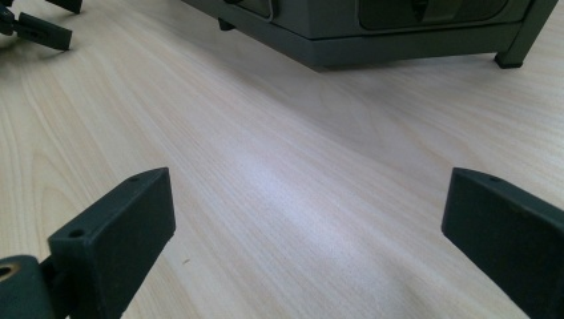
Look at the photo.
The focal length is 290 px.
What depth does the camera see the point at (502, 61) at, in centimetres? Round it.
19
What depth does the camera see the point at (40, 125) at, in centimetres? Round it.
22
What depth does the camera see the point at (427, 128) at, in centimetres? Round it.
17
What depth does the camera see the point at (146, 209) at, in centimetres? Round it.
8
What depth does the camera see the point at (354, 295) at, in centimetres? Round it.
12
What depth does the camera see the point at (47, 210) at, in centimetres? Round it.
17
